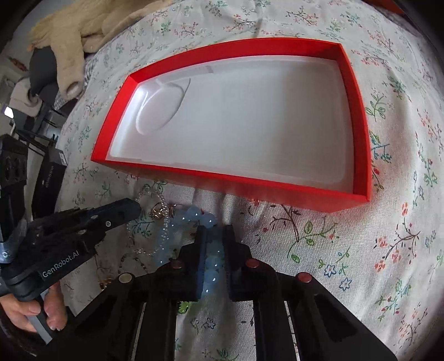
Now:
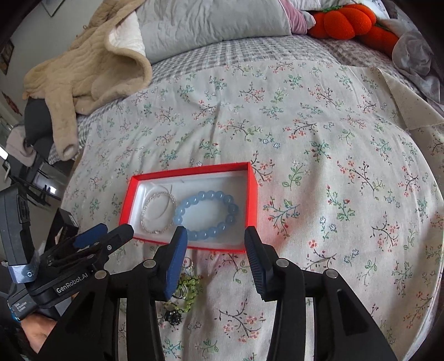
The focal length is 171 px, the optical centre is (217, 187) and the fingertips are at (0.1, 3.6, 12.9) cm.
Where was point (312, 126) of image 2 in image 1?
[384, 62]
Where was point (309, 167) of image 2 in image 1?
[391, 101]
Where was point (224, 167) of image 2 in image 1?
[294, 45]
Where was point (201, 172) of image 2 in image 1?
[248, 53]
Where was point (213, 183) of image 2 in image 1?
[270, 73]
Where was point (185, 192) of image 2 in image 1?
[213, 86]
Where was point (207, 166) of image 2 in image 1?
[261, 40]
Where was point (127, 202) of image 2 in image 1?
[113, 113]
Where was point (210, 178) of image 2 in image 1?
[264, 65]
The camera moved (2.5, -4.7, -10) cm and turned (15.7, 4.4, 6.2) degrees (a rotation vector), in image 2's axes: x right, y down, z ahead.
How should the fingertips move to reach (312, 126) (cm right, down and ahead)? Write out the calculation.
Match in image 1: (384, 62)
Lens distortion: too large to triangulate
Estimated depth ≈ 23.9 cm
Right of the camera ≈ 15.9 cm
Down from the camera ≈ -10.2 cm
From the fingertips = (right, down, depth) - fingertips = (15.9, -10.2, 23.9) - (0.1, 3.6, 12.9) = (15.8, -13.8, 11.0) cm
Would the fingertips close on that exact spot? no
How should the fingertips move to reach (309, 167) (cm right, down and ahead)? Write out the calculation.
Match in image 1: (391, 101)
Lens distortion: too large to triangulate
Estimated depth ≈ 21.5 cm
Right of the camera ≈ 13.0 cm
Down from the camera ≈ -2.9 cm
From the fingertips = (right, down, depth) - fingertips = (13.0, -2.9, 21.5) - (0.1, 3.6, 12.9) = (12.9, -6.5, 8.6) cm
Would the fingertips close on that exact spot? no
